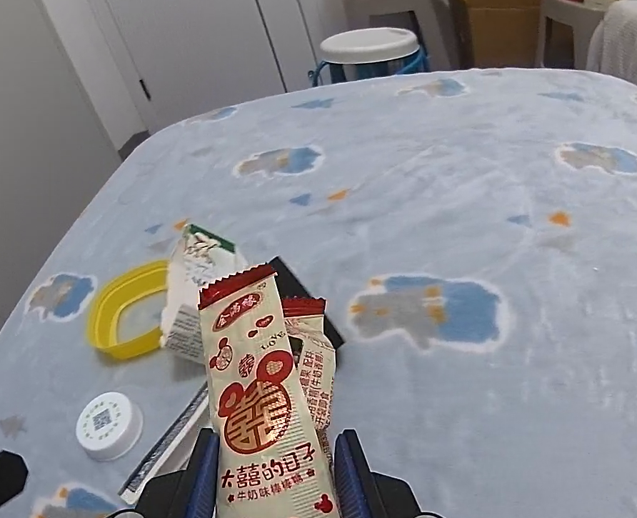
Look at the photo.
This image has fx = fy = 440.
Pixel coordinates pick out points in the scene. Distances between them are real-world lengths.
The distance from pixel (400, 502) to pixel (488, 367) is 14 centimeters.
Pixel (196, 376) is at a depth of 23 centimeters.
Pixel (475, 390) and pixel (455, 9) are 150 centimeters apart.
distance from pixel (196, 376) to pixel (543, 498) is roughly 19 centimeters
Measured from the camera, pixel (400, 502) is 8 centimeters away.
Pixel (475, 390) sits 19 centimeters from the camera.
Comparing pixel (543, 498) and pixel (488, 367), the more distant object is pixel (488, 367).
The distance between the lens and pixel (440, 7) is 127 centimeters.
